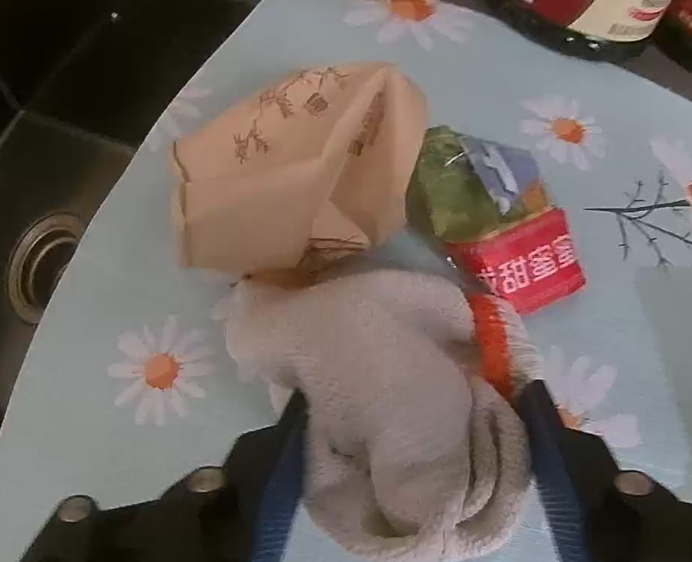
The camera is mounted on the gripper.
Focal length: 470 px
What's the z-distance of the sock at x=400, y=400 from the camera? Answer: The camera is 4.0 inches from the sock at x=400, y=400.
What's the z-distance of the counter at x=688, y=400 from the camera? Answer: The camera is 5.3 inches from the counter at x=688, y=400.
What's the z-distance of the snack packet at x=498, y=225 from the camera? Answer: The camera is 5.5 inches from the snack packet at x=498, y=225.
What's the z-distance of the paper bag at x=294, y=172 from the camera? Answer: The camera is 4.1 inches from the paper bag at x=294, y=172.
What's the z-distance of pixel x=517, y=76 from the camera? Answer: The camera is 7.5 inches from pixel x=517, y=76.
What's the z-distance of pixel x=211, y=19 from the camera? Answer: The camera is 9.1 inches from pixel x=211, y=19.
